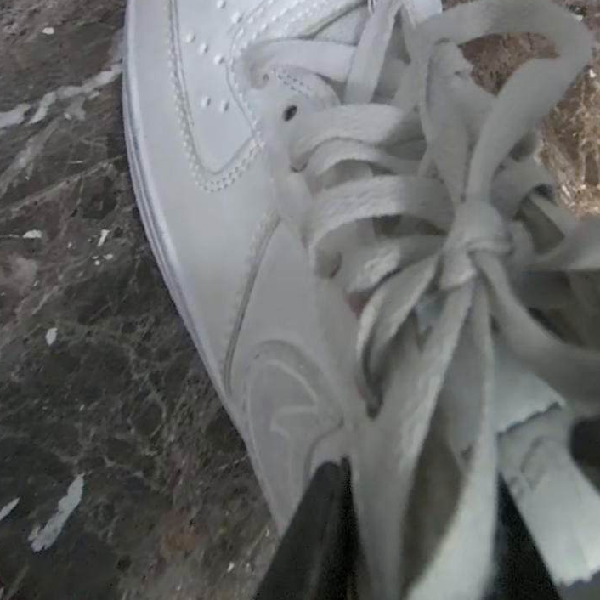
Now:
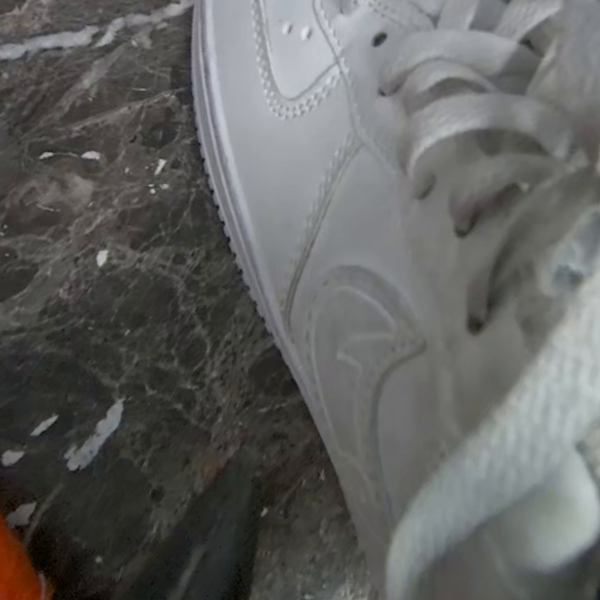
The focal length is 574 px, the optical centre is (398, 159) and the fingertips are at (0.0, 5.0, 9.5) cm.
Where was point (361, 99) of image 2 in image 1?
[276, 174]
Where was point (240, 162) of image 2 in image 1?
[173, 234]
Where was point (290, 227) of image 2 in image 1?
[221, 300]
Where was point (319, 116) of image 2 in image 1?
[241, 189]
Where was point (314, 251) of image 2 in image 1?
[244, 324]
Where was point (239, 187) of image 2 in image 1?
[174, 259]
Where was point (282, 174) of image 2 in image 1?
[212, 246]
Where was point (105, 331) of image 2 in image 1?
[60, 408]
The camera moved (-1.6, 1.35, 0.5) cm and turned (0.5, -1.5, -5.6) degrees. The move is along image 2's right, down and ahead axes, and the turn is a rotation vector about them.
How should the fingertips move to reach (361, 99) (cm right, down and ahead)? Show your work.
Match in image 1: (276, 174)
Lens distortion: small
With the camera's turn undone = (276, 174) rotated by (-0.5, 1.5, 5.6) degrees = (290, 168)
Disparity in x = 290 - 361 = -71 px
Pixels from centre = 290 - 398 = -108 px
Depth = (focal length × move right - pixels from centre × move ahead) / disparity = (574 × (-1.6) - (-108) × 0.5) / (-71) = (-918.4 - (-54)) / (-71) = -864.4 / (-71) = 12.2 cm
Right of the camera = (x - centre x) × depth / focal length = (361 - 398) × 12.2 / 574 = -0.8 cm
Down from the camera = (y - centre y) × depth / focal length = (99 - 159) × 12.2 / 574 = -1.3 cm
Offset = (right, down, depth) - fingertips = (-0.8, -1.3, 12.2) - (0.0, 5.0, 9.5) = (-0.8, -6.3, 2.7) cm
If I closed now, would that point be between the fingertips? no
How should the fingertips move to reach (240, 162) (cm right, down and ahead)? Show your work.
Match in image 1: (173, 234)
Lens distortion: small
With the camera's turn undone = (173, 234) rotated by (-0.5, 1.5, 5.6) degrees = (184, 217)
Disparity in x = 184 - 240 = -56 px
Pixels from centre = 184 - 398 = -214 px
Depth = (focal length × move right - pixels from centre × move ahead) / disparity = (574 × (-1.6) - (-214) × 0.5) / (-56) = (-918.4 - (-107)) / (-56) = -811.4 / (-56) = 14.5 cm
Right of the camera = (x - centre x) × depth / focal length = (240 - 398) × 14.5 / 574 = -4.0 cm
Down from the camera = (y - centre y) × depth / focal length = (162 - 159) × 14.5 / 574 = 0.1 cm
Offset = (right, down, depth) - fingertips = (-4.0, 0.1, 14.5) - (0.0, 5.0, 9.5) = (-4.0, -4.9, 5.0) cm
If I closed now, would that point be between the fingertips? no
